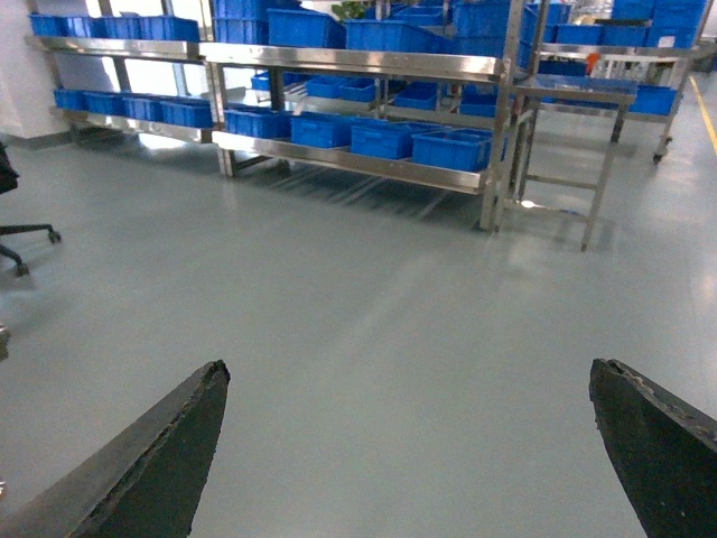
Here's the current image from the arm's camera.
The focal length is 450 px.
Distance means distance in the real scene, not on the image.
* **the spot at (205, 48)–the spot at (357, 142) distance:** 1.1 m
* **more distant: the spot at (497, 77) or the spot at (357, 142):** the spot at (357, 142)
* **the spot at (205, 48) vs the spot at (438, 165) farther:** the spot at (205, 48)
